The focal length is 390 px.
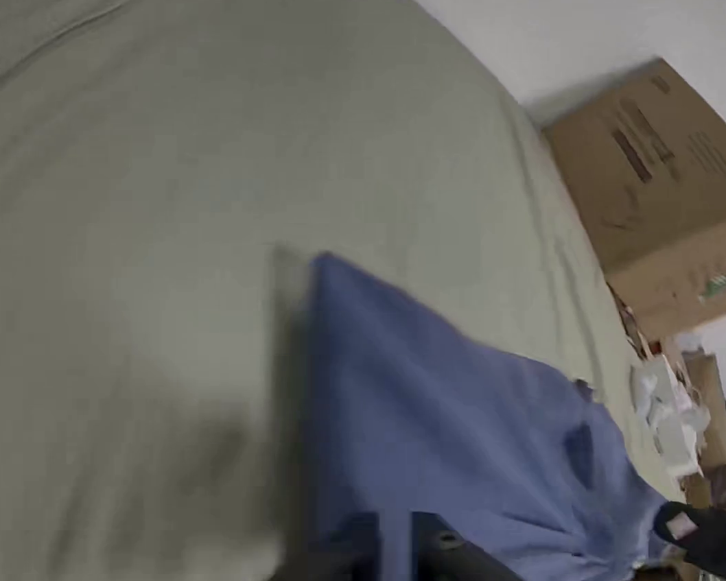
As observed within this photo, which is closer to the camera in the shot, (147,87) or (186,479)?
(186,479)

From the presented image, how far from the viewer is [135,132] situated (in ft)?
0.49

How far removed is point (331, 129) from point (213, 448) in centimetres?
21.0

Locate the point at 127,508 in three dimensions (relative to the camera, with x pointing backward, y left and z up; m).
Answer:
(-0.090, 0.072, -0.061)

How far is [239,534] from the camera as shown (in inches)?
4.26

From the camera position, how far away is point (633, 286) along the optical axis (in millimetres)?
821

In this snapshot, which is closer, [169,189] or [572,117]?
[169,189]

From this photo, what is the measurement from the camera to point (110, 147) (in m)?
0.14

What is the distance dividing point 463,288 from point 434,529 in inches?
8.05

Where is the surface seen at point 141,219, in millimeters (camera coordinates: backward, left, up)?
(-137, 86, 30)

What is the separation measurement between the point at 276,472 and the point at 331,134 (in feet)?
0.68

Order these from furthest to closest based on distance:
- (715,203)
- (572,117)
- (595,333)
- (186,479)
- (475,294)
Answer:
(572,117) > (715,203) > (595,333) > (475,294) > (186,479)

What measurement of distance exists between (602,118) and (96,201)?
4.131ft

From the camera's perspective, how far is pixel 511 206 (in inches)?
17.54

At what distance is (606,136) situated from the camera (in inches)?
36.62

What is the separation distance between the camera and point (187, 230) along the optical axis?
149mm

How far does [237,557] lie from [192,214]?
0.13m

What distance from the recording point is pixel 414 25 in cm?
60.5

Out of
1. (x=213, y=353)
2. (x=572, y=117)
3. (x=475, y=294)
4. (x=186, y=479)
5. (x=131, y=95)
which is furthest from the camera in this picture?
(x=572, y=117)

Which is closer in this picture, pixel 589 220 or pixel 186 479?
pixel 186 479

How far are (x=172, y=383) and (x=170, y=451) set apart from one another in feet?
0.07

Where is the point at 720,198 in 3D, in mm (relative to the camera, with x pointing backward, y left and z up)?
(-623, -790, 252)

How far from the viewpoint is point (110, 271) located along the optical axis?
0.12 m
